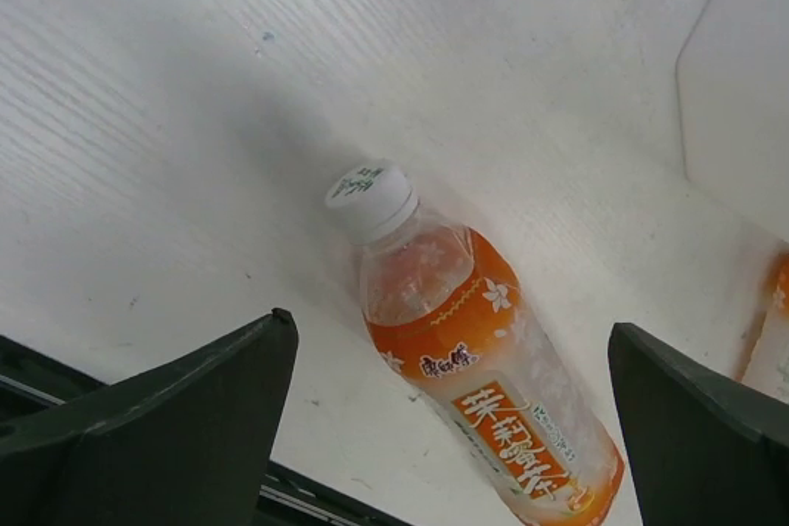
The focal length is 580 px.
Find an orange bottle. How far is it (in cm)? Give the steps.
Pixel: (450, 320)
Endpoints: (424, 391), (527, 305)
Apparent span = sqrt((527 - 424)^2 + (391 - 305)^2) = 134 px
Real span: about 5.2 cm
Depth = focal length * real span / apparent span = 580 * 5.2 / 134 = 22.5 cm
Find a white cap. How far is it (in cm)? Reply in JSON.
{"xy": [372, 199], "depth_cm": 20.4}
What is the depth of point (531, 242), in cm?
28.4
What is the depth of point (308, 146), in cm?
22.4
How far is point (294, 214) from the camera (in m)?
0.233
